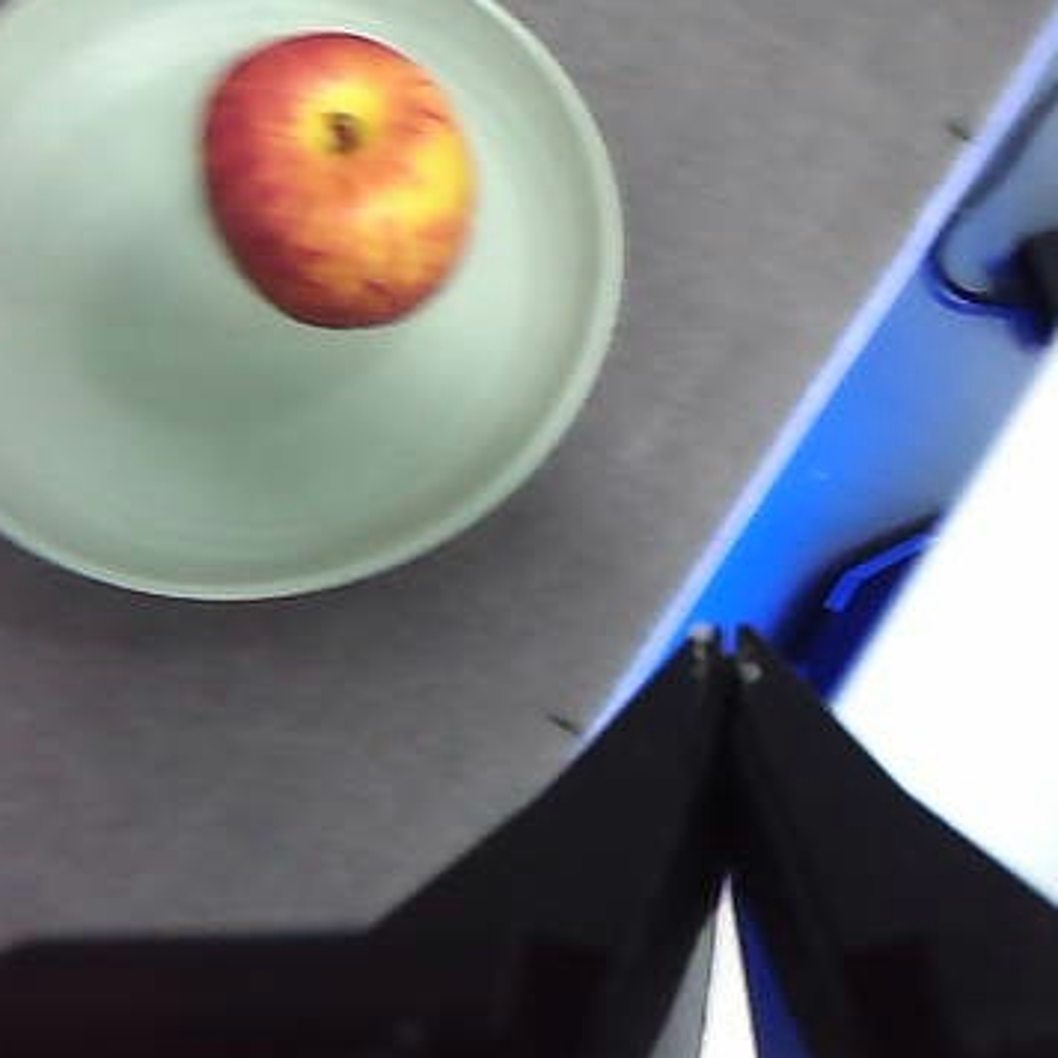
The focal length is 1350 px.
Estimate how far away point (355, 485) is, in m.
0.378
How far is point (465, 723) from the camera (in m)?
0.365
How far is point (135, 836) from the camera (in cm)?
35.1
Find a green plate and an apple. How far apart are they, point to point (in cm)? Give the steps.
Green plate: pixel (176, 441), depth ≈ 38.0 cm
Apple: pixel (340, 176), depth ≈ 33.6 cm
Gap in the image plane ≈ 8.9 cm
Depth gap = 38.0 - 33.6 = 4.4 cm
Straight-line distance = sqrt(gap in the image plane^2 + depth gap^2) = sqrt(8.9^2 + 4.4^2) = 9.9 cm
